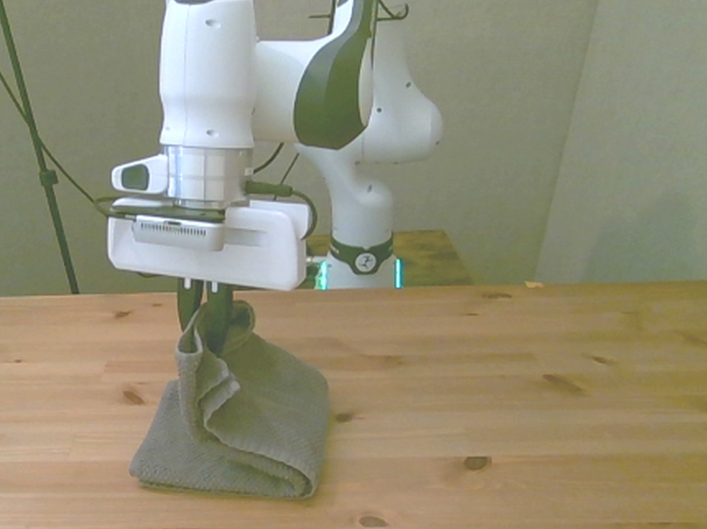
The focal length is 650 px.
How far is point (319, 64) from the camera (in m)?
0.585
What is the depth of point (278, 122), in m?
0.618
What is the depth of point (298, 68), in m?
0.592
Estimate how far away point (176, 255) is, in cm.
62.8
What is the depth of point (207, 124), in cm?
55.9
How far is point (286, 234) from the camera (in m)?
0.586
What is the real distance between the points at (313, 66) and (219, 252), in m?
0.189
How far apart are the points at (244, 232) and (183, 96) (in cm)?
12.9
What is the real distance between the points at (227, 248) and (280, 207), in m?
0.064
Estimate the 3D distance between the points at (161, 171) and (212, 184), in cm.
4.9
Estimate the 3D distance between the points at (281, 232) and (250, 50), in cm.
15.8
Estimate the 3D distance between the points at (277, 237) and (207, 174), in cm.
8.3
